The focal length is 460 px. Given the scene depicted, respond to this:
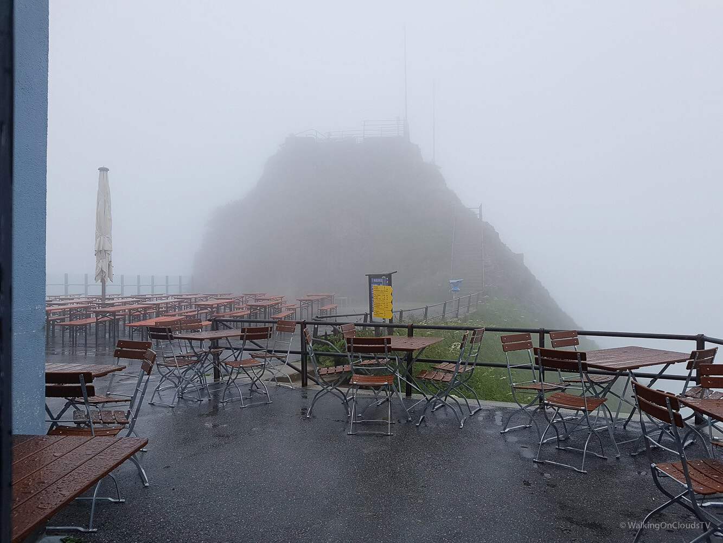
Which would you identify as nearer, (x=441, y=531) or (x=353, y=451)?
(x=441, y=531)

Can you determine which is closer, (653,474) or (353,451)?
(653,474)

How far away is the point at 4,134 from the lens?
60cm

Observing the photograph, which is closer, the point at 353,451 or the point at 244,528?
the point at 244,528

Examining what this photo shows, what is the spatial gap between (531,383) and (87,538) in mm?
4531

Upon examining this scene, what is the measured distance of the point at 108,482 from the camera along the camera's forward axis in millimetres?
3734

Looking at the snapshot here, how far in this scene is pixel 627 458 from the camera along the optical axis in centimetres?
425

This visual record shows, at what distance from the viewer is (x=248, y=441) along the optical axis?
15.4 ft

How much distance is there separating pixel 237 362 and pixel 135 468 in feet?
7.70

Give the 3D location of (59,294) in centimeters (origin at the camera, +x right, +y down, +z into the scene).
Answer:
(-1505, 112, 2294)

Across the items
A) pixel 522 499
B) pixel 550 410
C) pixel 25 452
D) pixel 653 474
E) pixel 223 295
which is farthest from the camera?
pixel 223 295

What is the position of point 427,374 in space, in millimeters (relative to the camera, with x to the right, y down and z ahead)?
(826, 1283, 5746)

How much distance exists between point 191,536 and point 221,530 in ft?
0.60

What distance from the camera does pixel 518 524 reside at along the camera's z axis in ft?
9.91

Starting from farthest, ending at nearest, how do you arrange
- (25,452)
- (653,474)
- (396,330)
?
(396,330)
(653,474)
(25,452)

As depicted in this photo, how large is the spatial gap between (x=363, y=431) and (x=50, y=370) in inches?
121

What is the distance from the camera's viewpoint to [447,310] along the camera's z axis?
23203 mm

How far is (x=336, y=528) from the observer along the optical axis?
9.81ft

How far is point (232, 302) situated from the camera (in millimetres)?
16094

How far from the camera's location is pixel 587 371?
443 centimetres

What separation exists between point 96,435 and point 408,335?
411 centimetres

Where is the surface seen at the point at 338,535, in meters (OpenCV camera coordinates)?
(-0.15, 1.66, 2.90)

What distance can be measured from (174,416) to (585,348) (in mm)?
34552
